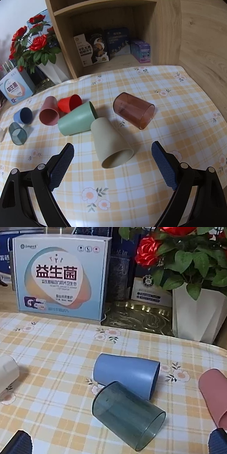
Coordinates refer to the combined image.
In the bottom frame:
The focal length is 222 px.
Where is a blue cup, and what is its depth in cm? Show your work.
Pixel: (126, 375)
Edges: (95, 364), (156, 382)
Size in the image = sqrt((156 - 95)^2 + (382 - 364)^2) = 64 px
Actual size: about 11.0 cm
Depth = focal length * actual size / size in the image = 222 * 11.0 / 64 = 38.2 cm
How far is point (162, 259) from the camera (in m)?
0.415
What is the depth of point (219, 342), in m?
0.574
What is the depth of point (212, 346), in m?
0.545
